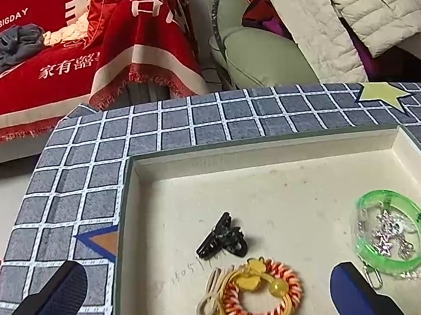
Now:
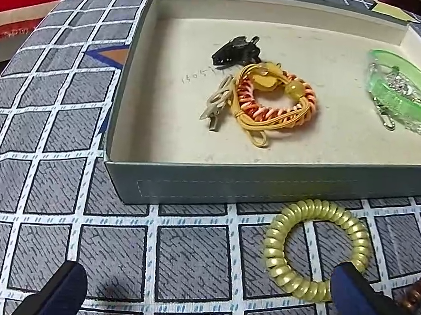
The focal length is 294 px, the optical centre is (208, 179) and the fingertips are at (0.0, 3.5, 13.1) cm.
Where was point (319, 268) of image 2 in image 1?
out of view
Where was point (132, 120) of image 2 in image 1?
out of view
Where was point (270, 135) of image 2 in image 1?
out of view
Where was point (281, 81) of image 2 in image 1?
[264, 279]
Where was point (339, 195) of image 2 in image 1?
out of view
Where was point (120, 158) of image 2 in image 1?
out of view
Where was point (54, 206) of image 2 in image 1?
out of view
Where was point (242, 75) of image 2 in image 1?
[227, 280]
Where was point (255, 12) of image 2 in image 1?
[239, 161]
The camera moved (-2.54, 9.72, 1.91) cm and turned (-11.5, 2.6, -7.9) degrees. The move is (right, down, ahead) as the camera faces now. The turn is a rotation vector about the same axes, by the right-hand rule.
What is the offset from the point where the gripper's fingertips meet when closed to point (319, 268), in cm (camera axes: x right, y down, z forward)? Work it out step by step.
Same point in image 1: out of view, so can't triangulate
Estimated depth ≈ 13.2 cm
Right of the camera ≈ 5.4 cm
Down from the camera ≈ 4.3 cm
Offset = (right, down, depth) - fingertips = (5.4, 4.3, 13.2) - (0.0, 3.5, 13.1) = (5.4, 0.8, 0.1) cm
Would the fingertips close on that exact spot? no
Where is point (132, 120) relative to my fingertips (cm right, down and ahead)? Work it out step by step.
Same point in image 1: out of view, so can't triangulate
Estimated depth ≈ 16.5 cm
Right of the camera ≈ -4.5 cm
Down from the camera ≈ -3.5 cm
Offset = (right, down, depth) - fingertips = (-4.5, -3.5, 16.5) - (0.0, 3.5, 13.1) = (-4.5, -7.0, 3.4) cm
Would the fingertips close on that exact spot? no
